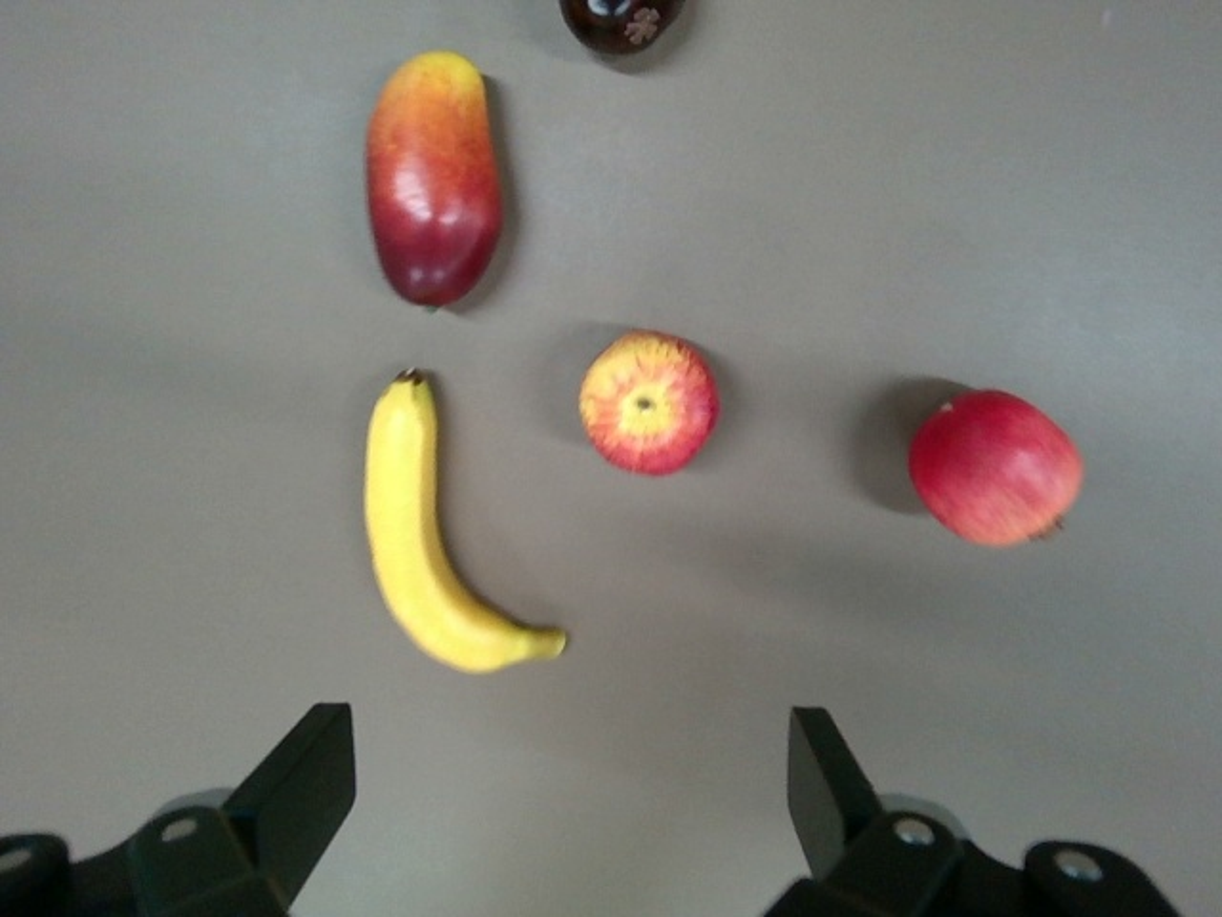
**Which would be the incorrect pick if the instruction was 'take the one on the right in this view', the pinkish-red round fruit at [995, 469] or the apple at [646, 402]?
a) the pinkish-red round fruit b) the apple**
b

**If the image were spun half a turn in its own plane, would the pinkish-red round fruit at [995, 469] lie to the right or left of the banana?
a) right b) left**
b

